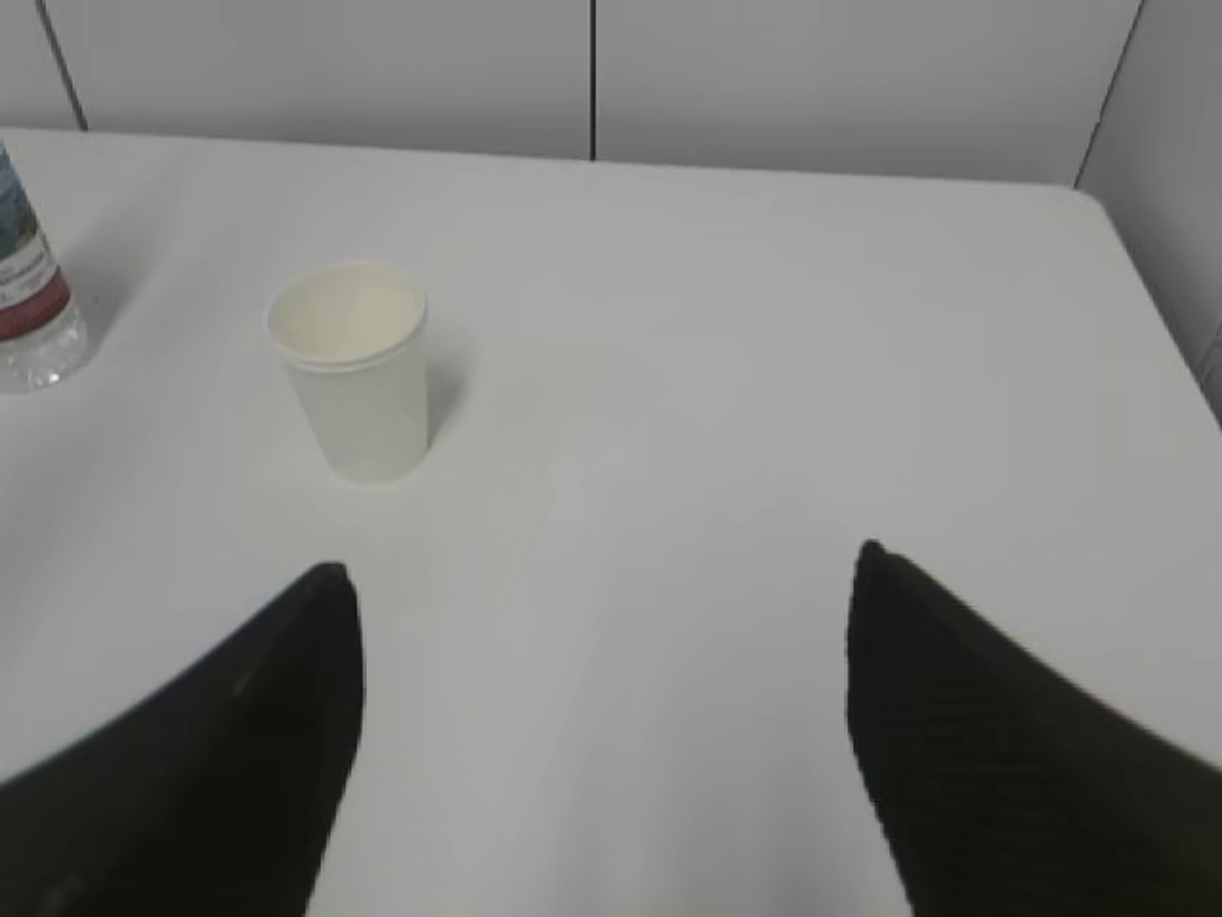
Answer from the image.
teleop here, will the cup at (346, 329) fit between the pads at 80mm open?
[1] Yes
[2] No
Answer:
[1] Yes
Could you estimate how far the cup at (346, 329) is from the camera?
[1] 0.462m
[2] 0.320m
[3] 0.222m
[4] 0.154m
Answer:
[1] 0.462m
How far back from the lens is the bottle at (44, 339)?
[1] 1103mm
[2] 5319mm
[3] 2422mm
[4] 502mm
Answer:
[4] 502mm
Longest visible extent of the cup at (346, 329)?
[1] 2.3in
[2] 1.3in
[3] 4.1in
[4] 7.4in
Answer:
[3] 4.1in
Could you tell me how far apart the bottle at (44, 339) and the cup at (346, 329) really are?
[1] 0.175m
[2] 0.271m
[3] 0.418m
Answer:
[1] 0.175m
